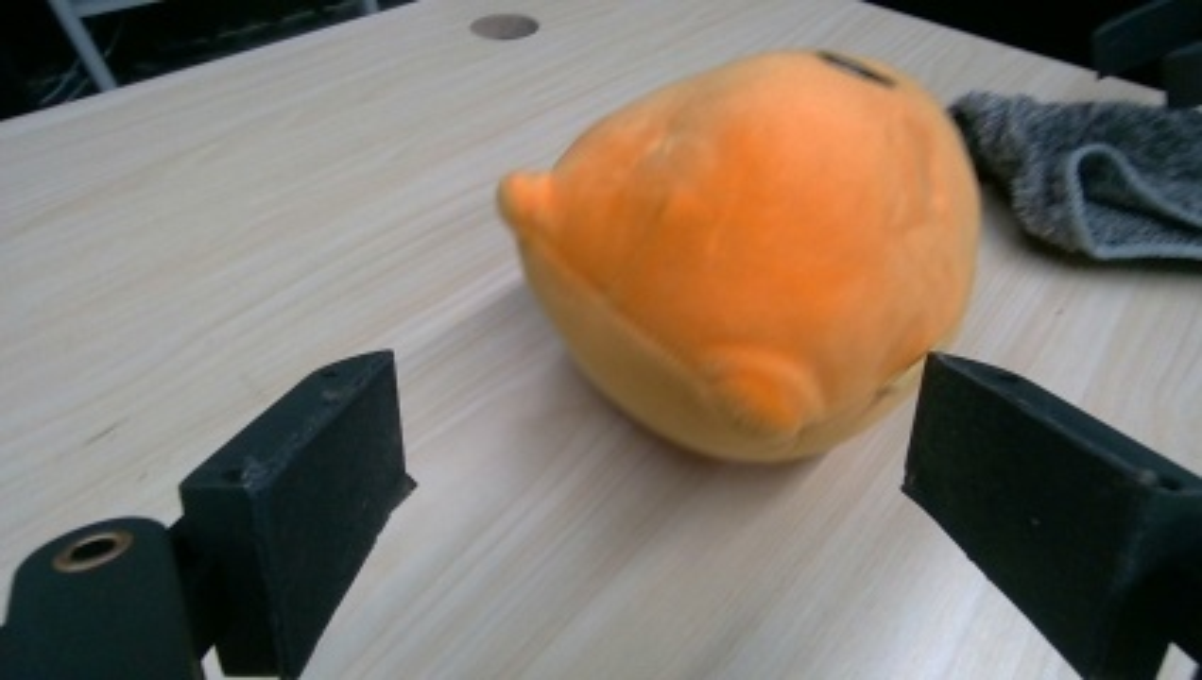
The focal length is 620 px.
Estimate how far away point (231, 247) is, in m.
0.270
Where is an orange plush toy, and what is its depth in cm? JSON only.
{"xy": [744, 228], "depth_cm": 14.1}
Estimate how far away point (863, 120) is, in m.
0.148
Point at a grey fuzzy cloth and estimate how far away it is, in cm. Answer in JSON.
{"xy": [1095, 162], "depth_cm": 26.4}
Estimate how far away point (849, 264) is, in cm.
14.2
